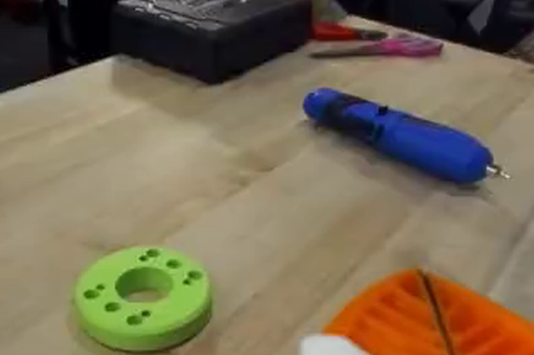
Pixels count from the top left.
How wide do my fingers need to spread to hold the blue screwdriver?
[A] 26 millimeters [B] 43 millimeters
[B]

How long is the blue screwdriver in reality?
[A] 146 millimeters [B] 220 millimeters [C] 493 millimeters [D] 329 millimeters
[B]

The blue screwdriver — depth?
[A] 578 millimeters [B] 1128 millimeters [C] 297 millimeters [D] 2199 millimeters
[A]

